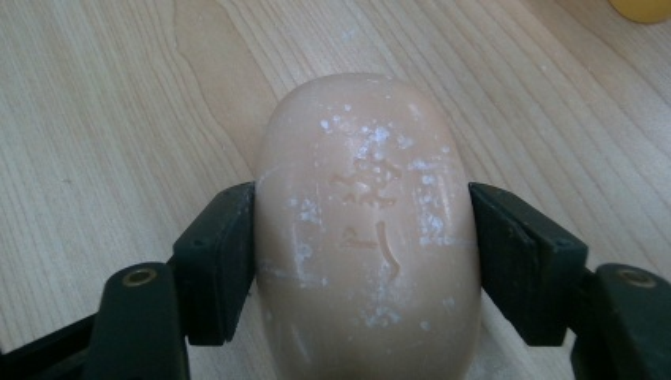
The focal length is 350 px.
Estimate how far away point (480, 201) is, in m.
0.082
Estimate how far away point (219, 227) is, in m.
0.068
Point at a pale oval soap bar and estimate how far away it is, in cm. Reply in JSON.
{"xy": [369, 269], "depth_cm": 6.8}
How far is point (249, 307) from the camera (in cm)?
9.1
